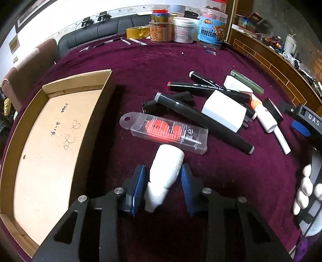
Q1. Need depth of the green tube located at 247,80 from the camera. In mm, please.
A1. 178 millimeters

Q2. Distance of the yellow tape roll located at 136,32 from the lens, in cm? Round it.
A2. 36 centimeters

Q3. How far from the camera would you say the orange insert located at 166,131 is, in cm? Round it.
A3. 13 centimeters

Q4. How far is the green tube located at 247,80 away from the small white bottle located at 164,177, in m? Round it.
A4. 0.23 meters

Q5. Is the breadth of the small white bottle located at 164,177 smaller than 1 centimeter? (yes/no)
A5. no

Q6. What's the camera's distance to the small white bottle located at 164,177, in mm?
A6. 99 millimeters

